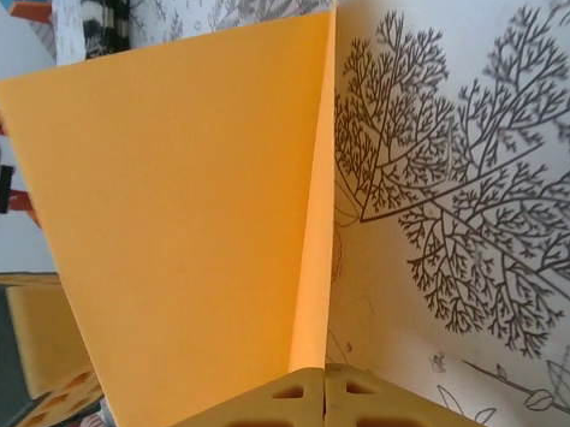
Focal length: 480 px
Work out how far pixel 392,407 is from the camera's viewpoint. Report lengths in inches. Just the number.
2.8

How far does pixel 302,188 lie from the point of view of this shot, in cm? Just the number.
11.6

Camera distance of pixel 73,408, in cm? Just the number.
18.1

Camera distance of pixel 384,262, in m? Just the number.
0.111

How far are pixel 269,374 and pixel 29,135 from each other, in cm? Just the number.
8.3

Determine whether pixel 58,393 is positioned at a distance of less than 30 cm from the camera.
yep

